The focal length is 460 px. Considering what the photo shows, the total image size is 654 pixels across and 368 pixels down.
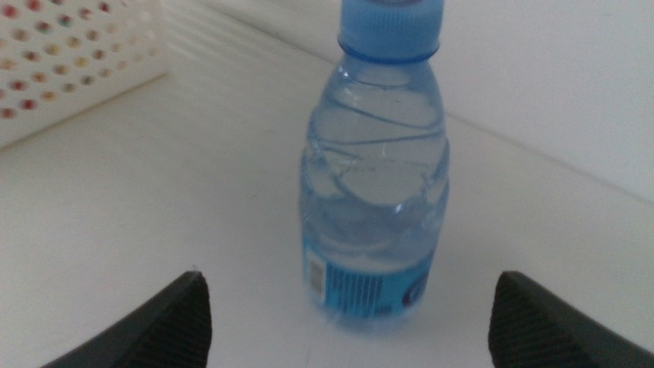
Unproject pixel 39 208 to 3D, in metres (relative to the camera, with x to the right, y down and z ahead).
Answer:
(-0.175, 0.013, 0.289)

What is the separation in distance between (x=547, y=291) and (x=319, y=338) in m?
0.147

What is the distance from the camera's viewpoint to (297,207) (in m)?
0.297

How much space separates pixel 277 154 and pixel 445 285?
5.88 inches

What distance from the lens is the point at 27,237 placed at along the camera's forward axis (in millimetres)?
272

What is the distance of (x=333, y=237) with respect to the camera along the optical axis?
0.180 meters

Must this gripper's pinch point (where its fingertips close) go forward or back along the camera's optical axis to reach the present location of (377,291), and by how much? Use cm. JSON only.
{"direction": "forward", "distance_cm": 8.0}

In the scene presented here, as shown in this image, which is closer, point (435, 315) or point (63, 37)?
point (435, 315)

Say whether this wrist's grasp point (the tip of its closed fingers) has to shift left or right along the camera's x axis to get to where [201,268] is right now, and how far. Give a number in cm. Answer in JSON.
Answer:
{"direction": "left", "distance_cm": 7.4}

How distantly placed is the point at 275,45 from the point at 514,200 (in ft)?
0.912

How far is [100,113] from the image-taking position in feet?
1.200

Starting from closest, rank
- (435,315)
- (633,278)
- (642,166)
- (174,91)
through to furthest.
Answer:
(435,315)
(633,278)
(642,166)
(174,91)

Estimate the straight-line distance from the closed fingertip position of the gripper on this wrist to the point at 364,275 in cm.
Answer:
7.3

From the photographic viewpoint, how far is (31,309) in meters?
0.237

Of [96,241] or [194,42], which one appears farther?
[194,42]

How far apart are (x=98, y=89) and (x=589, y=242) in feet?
1.210

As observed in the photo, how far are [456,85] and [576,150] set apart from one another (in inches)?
3.86

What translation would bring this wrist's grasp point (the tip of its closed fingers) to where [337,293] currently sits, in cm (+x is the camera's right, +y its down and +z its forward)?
(0.0, 1.5, 8.5)

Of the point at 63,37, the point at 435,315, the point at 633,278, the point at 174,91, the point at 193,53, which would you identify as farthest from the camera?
the point at 193,53

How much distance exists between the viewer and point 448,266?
0.869 feet

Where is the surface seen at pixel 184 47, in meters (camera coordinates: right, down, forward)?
(-0.133, -0.135, 0.452)

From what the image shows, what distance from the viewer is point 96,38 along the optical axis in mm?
347

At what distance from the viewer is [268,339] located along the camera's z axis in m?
0.229

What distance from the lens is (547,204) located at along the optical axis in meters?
0.304

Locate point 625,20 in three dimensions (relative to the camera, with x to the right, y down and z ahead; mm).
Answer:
(173, -94, 262)

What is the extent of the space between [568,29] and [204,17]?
0.366m

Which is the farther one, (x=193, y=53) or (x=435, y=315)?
(x=193, y=53)
